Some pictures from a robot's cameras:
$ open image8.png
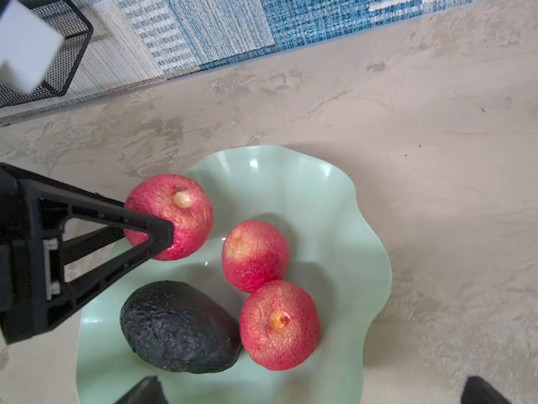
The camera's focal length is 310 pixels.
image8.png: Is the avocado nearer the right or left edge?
left
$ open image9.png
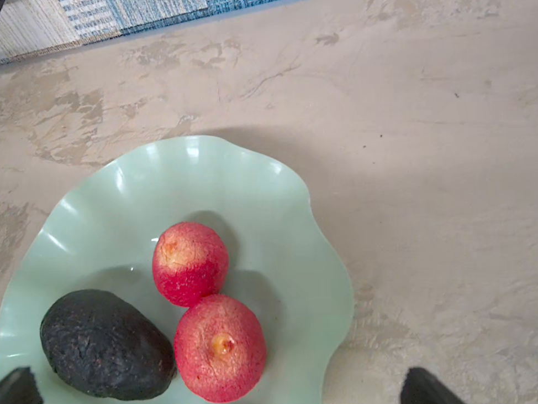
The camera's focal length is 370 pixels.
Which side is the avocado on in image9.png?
left
